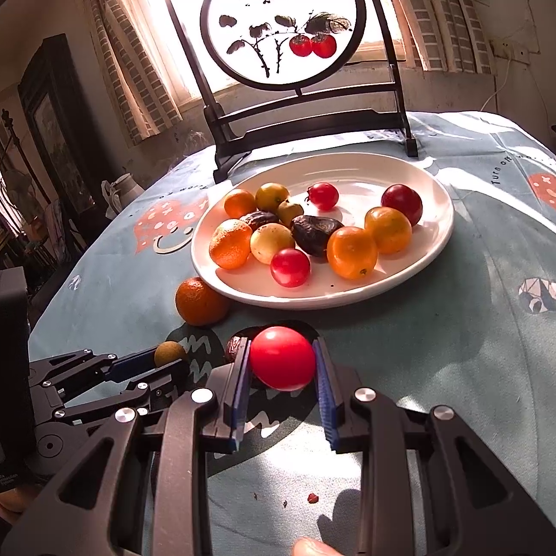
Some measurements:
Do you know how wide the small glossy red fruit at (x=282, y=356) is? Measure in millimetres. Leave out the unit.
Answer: 31
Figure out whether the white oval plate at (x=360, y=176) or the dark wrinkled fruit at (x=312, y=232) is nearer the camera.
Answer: dark wrinkled fruit
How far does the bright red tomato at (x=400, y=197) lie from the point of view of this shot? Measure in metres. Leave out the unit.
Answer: 0.202
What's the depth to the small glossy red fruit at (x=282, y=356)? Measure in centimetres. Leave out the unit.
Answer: 10.6
